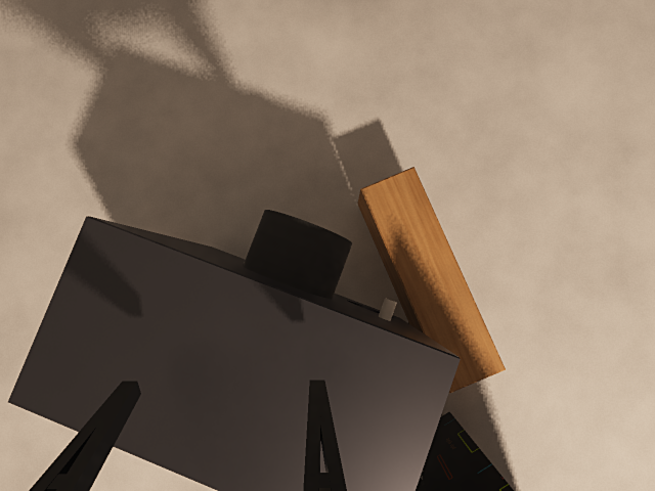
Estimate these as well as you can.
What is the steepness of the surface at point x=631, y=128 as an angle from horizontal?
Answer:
roughly 0°
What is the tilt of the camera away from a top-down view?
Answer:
roughly 5°
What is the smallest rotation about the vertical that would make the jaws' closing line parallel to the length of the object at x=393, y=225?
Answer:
roughly 68°
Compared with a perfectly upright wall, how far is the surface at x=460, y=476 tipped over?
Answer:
roughly 0°
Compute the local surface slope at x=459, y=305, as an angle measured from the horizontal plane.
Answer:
roughly 0°
